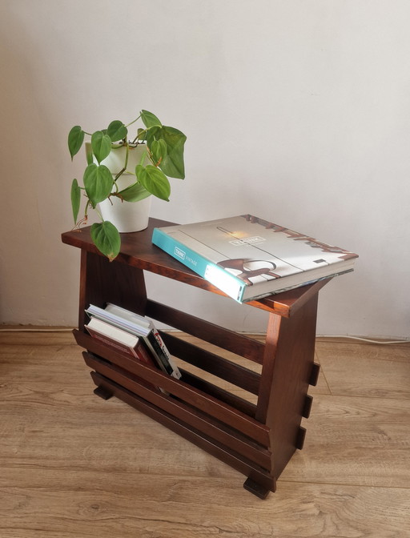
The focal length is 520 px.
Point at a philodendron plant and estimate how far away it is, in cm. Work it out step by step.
Position in the image: (106, 181)
Edges: (79, 226), (162, 125)
Size in the image = √((162 − 79)² + (226 − 125)²) = 131 px
Actual size ≈ 20.3 cm
Distance = focal length × actual size ÷ size in the image = 520 × 20.3 ÷ 131 = 80.6 cm
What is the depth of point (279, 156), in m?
1.153
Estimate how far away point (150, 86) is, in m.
1.101
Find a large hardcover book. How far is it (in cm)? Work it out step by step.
Position in the image: (251, 254)
Edges: (152, 242), (352, 267)
Size in the image = √((352 − 152)² + (267 − 242)²) = 202 px
Actual size ≈ 30.0 cm
Distance = focal length × actual size ÷ size in the image = 520 × 30.0 ÷ 202 = 77.2 cm
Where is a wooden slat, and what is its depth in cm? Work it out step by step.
Position in the image: (181, 391)
Edges: (74, 333), (267, 437)
Size in the image = √((267 − 74)² + (437 − 333)²) = 219 px
Actual size ≈ 35.9 cm
Distance = focal length × actual size ÷ size in the image = 520 × 35.9 ÷ 219 = 85.2 cm
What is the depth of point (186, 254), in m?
0.789
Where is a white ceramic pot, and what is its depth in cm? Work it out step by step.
Position in the image: (114, 203)
Edges: (124, 147), (127, 231)
Size in the image = √((127 − 124)² + (231 − 147)²) = 84 px
Actual size ≈ 14.4 cm
Distance = focal length × actual size ÷ size in the image = 520 × 14.4 ÷ 84 = 89.1 cm
